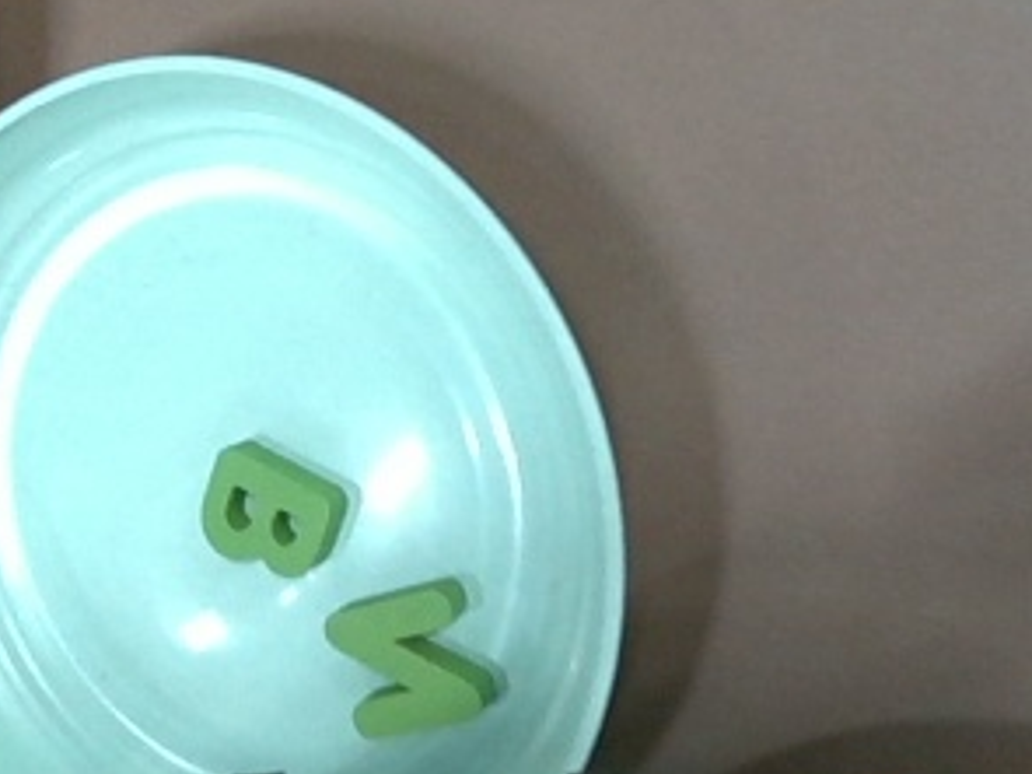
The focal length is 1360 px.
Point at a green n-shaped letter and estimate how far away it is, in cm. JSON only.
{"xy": [442, 691], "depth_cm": 28.8}
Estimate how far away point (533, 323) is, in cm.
26.2
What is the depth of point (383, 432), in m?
0.29
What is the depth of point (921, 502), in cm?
25.9
